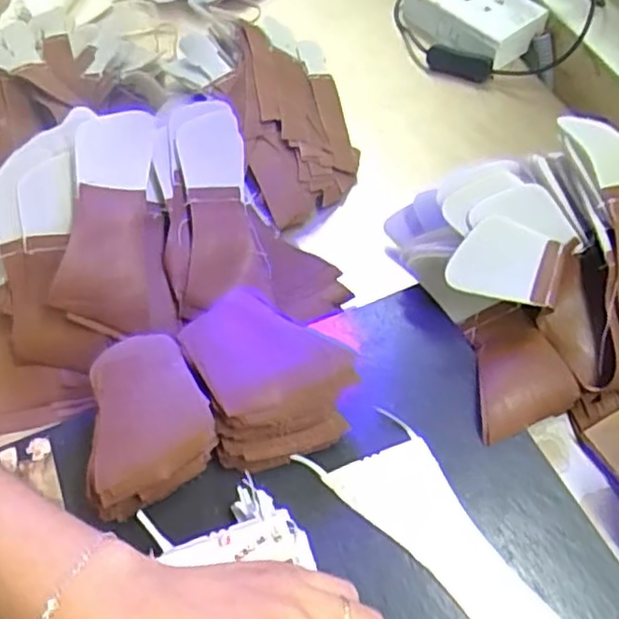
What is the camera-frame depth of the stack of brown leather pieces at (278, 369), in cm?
38.5
